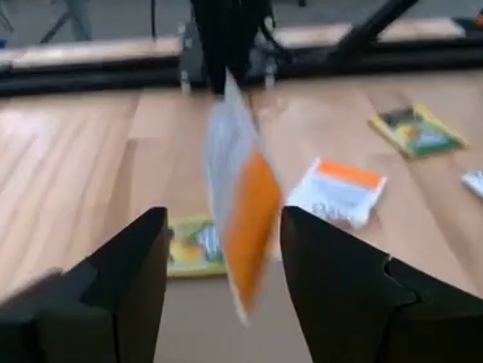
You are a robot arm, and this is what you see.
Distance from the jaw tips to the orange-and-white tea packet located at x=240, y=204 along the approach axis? 2.0 centimeters
